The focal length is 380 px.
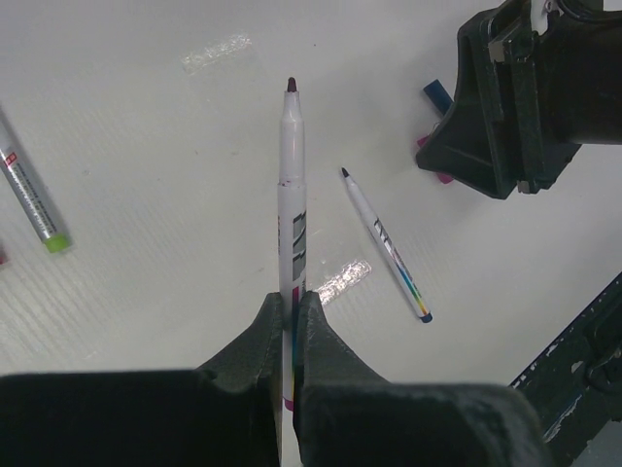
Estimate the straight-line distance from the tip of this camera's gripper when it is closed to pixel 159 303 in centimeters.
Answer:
11.4

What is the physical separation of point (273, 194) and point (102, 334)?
5.13 inches

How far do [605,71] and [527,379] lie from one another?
286 millimetres

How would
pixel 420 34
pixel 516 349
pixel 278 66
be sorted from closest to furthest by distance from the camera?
1. pixel 278 66
2. pixel 420 34
3. pixel 516 349

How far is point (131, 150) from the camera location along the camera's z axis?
0.709 ft

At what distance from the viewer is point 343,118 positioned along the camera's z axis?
10.55 inches

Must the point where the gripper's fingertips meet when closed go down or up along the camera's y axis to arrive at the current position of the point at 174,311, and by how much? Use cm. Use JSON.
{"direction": "down", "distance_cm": 2.0}

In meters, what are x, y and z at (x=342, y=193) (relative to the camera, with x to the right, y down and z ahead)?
(0.019, -0.031, 0.269)

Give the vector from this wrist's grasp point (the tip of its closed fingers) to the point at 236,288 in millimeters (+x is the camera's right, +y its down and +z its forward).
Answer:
(-42, 8, 93)

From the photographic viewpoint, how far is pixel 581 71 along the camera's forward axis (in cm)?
16.7

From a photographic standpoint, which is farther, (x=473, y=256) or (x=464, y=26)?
(x=473, y=256)

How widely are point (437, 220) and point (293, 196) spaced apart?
0.672ft

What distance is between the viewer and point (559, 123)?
18.2cm

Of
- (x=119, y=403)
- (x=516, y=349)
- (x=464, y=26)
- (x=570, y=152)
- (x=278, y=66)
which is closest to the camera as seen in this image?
(x=119, y=403)

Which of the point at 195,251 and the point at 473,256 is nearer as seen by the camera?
the point at 195,251

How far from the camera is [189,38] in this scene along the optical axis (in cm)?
22.7

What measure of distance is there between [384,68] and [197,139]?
5.84 inches

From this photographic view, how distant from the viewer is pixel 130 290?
217 millimetres

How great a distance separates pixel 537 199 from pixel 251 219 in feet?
0.88

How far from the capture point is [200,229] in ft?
0.76

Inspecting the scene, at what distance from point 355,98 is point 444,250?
0.14 metres

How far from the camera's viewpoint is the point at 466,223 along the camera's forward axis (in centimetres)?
31.4

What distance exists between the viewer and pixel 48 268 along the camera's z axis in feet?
0.66

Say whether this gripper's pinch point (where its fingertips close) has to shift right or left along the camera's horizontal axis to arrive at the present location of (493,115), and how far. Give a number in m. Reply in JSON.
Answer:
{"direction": "right", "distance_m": 0.100}

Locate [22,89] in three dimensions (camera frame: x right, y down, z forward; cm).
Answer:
(-15.3, -7.7, 19.6)

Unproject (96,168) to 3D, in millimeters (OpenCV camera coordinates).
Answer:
(-123, -38, 209)

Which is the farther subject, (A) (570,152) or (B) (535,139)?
(A) (570,152)
